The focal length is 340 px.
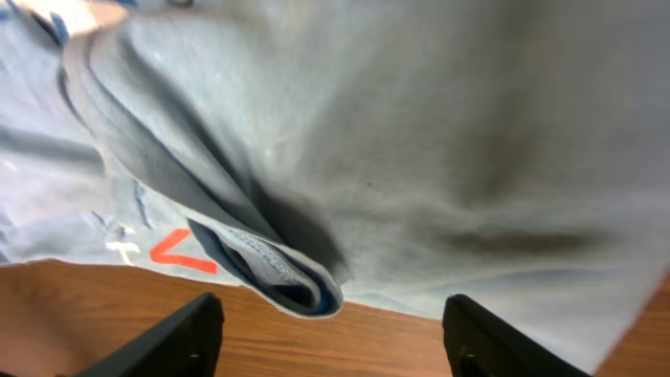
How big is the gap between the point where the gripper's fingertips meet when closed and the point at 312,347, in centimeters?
16.7

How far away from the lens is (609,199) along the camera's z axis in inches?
4.92

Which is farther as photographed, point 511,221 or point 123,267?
point 123,267

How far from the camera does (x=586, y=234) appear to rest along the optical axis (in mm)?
132

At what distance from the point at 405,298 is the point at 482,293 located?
36 mm

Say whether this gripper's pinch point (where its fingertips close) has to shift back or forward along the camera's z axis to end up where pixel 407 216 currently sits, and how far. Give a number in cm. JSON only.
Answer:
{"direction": "forward", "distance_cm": 5.2}

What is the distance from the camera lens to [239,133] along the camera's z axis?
0.469 feet

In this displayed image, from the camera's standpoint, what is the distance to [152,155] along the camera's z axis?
144 mm

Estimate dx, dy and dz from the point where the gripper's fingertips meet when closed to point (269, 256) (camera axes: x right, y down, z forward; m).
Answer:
(-0.028, -0.004, 0.057)

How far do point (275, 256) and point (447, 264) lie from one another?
0.077 metres

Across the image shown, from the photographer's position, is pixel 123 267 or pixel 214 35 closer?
pixel 214 35

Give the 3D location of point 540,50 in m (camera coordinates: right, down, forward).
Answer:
(0.068, -0.045, 0.110)

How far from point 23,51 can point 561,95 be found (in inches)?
9.81

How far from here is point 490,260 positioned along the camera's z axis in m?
0.147

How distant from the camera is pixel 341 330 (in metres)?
0.220

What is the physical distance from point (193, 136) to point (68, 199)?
0.449 ft

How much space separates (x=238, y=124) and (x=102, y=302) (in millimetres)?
284

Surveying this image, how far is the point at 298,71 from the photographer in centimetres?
12.8

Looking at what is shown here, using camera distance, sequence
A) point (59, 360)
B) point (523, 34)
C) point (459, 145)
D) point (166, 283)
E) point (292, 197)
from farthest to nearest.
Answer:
point (59, 360) > point (166, 283) > point (292, 197) > point (459, 145) > point (523, 34)

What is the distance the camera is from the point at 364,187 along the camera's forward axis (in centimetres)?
14.5

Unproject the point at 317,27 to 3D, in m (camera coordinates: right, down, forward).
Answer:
(-0.005, -0.056, 0.120)

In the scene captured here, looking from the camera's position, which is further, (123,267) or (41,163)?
(123,267)

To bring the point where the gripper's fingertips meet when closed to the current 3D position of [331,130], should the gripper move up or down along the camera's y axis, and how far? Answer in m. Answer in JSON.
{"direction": "up", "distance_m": 0.058}

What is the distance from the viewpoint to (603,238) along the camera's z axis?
0.131 meters

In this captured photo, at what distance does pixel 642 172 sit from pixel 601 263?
41 millimetres

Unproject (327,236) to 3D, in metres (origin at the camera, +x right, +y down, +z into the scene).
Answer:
(-0.002, 0.023, 0.161)

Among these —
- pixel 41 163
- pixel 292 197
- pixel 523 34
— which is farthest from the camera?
pixel 41 163
